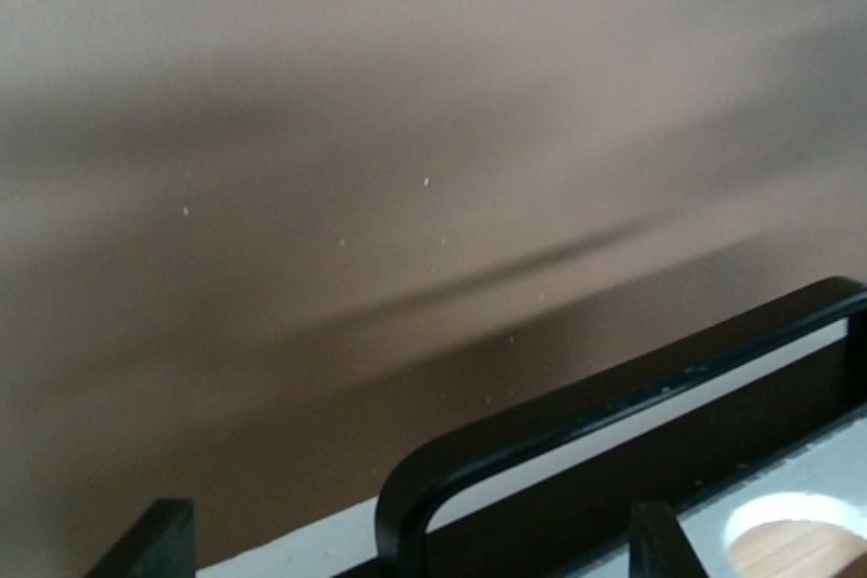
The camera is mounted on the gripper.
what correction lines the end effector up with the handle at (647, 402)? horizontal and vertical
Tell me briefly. That's 5.9cm to the right and 1.7cm up.
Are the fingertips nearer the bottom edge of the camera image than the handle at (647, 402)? Yes.
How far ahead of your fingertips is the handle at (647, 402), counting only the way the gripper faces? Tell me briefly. 3.1cm along the approach axis.
